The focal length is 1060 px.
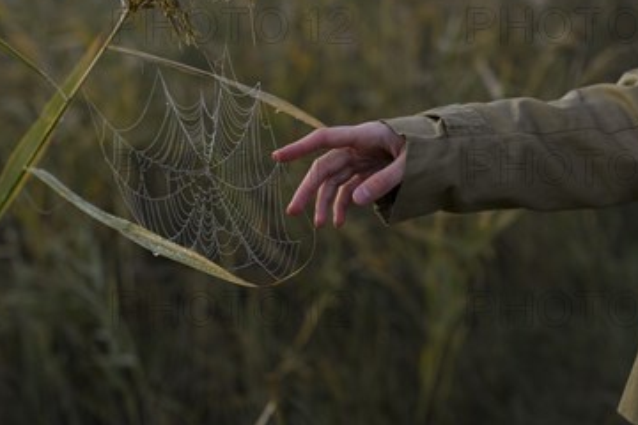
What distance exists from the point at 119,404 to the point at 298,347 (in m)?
0.50

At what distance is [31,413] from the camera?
8.38 ft

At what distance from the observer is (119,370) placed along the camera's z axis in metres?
2.65

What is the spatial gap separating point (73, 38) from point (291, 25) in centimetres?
70

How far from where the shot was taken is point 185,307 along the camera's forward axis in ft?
9.21

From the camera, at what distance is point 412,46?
3.19 metres

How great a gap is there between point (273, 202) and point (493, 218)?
52cm

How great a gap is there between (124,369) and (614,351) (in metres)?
1.32

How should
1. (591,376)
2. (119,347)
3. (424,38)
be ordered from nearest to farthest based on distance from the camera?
(119,347), (591,376), (424,38)

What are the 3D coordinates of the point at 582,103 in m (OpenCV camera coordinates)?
(0.34, -0.14, 1.39)

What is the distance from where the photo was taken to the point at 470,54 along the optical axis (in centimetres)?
330

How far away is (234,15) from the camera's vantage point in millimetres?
3600

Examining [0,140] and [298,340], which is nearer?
[298,340]

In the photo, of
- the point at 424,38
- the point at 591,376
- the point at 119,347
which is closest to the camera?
the point at 119,347

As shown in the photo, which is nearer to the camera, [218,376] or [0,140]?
[218,376]

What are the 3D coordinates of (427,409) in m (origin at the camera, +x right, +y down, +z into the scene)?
(0.28, 0.50, 2.71)

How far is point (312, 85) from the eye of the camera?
3.26 metres

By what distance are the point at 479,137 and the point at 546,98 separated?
1.78 metres

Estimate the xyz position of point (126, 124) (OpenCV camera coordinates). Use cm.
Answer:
(-52, -24, 285)

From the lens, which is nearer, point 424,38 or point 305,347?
point 305,347

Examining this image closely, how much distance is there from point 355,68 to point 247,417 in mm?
1276

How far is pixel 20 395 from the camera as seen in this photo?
8.52 feet

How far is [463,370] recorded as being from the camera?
2.82 meters
